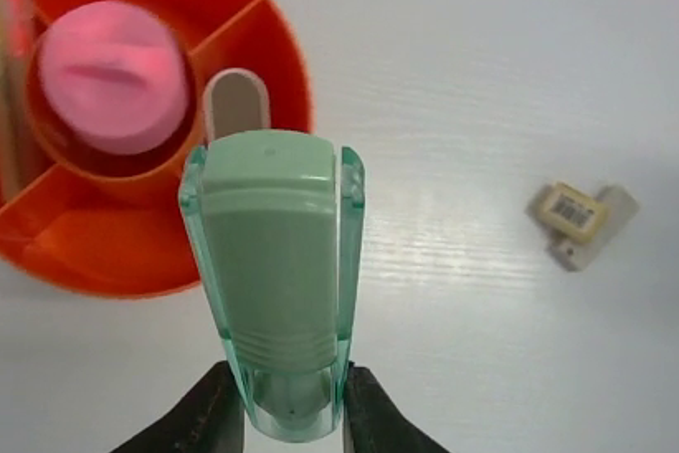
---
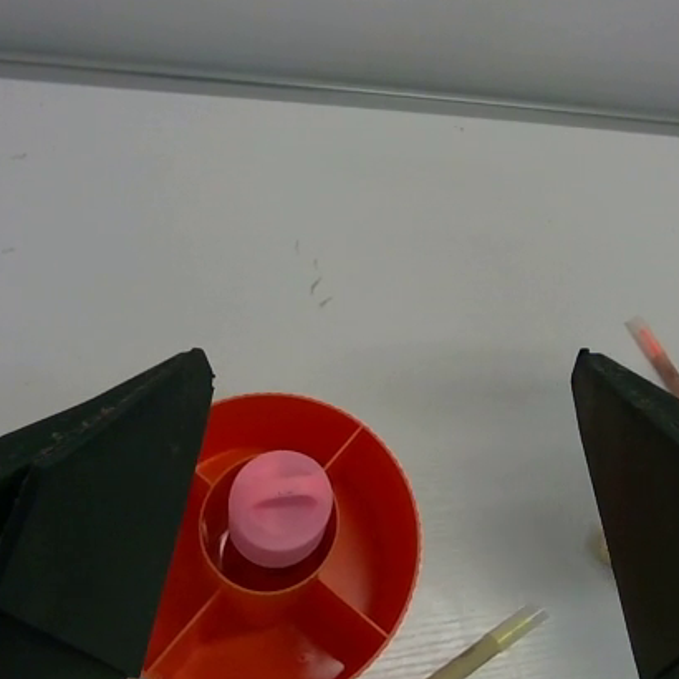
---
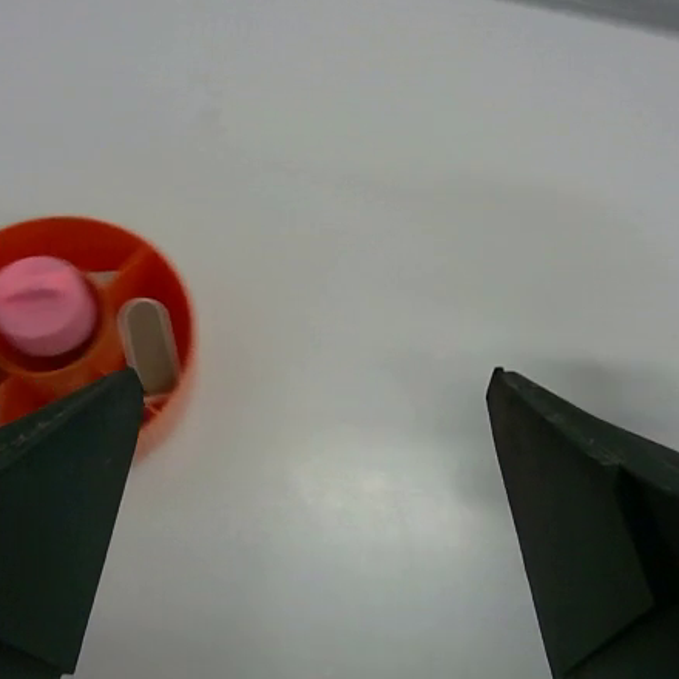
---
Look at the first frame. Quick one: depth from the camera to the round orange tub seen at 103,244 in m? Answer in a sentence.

The depth is 0.326 meters.

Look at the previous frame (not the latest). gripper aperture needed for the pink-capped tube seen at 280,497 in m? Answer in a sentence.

It's about 0.041 meters across.

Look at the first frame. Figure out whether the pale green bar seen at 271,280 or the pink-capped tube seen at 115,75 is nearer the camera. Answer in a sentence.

It's the pale green bar.

